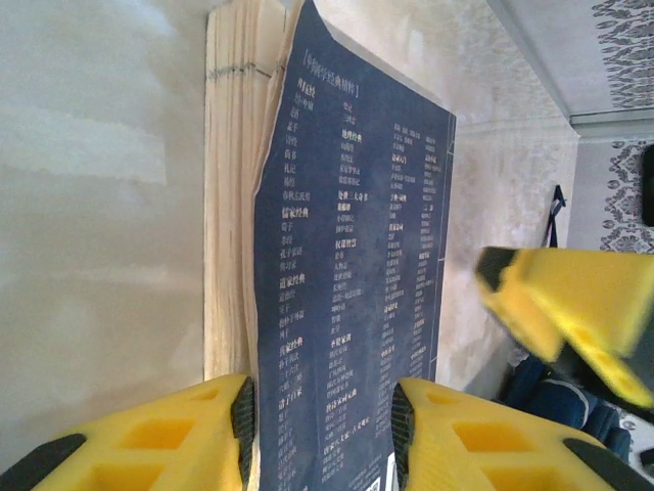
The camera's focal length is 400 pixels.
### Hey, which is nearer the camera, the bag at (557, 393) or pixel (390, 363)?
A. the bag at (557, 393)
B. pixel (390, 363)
B.

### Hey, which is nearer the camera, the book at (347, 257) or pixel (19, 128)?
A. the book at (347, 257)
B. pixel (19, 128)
B.

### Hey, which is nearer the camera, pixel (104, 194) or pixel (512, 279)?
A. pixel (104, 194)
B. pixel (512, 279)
A.

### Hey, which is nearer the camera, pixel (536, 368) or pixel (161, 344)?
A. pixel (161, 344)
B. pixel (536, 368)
A.

